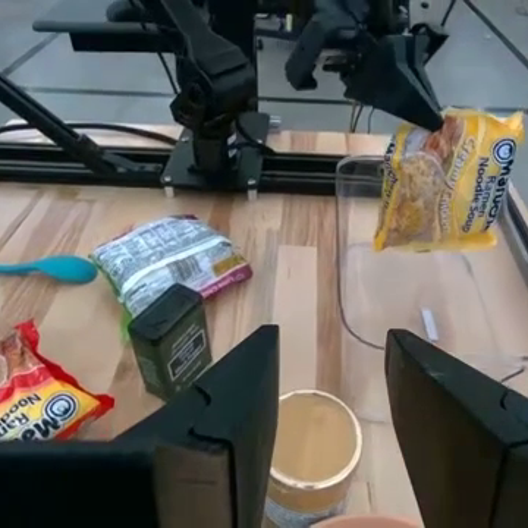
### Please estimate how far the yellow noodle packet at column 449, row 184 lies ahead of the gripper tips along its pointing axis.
Close to 0.287 meters.

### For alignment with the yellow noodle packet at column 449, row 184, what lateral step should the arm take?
0.117 meters right or so.

